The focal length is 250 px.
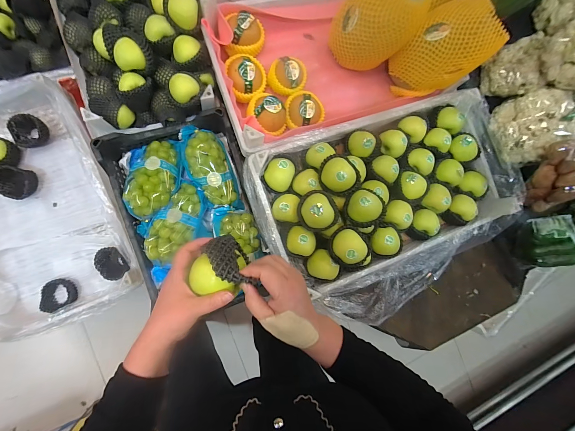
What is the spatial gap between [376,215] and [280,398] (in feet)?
1.411

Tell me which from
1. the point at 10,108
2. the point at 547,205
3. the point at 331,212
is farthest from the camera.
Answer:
the point at 10,108

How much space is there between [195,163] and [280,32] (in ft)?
1.483

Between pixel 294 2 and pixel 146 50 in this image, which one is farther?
pixel 294 2

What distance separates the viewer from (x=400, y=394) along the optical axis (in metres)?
0.310

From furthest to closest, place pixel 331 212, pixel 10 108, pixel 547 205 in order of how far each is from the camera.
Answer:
pixel 10 108, pixel 547 205, pixel 331 212

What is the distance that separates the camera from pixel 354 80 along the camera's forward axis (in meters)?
0.746

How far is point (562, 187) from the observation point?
2.037 ft

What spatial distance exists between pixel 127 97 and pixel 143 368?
0.617m

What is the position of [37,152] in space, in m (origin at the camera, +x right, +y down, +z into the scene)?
(-0.760, -0.191, 0.769)

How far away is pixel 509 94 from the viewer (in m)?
0.682

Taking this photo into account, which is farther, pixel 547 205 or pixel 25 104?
pixel 25 104

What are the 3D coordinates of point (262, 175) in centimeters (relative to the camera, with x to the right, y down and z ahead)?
(-6.4, -10.0, 64.3)

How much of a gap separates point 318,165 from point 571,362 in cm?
180.8

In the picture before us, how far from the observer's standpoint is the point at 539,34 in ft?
2.116

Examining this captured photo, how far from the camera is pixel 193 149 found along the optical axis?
0.683 meters

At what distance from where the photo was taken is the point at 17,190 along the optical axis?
0.735 m

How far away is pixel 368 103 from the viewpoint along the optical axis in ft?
2.398

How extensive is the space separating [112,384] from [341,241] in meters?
0.472

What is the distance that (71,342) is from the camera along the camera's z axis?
4.229ft

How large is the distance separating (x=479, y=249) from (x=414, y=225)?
10.67 inches

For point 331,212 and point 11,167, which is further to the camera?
point 11,167

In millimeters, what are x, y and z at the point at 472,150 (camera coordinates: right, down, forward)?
(527, -185, 728)
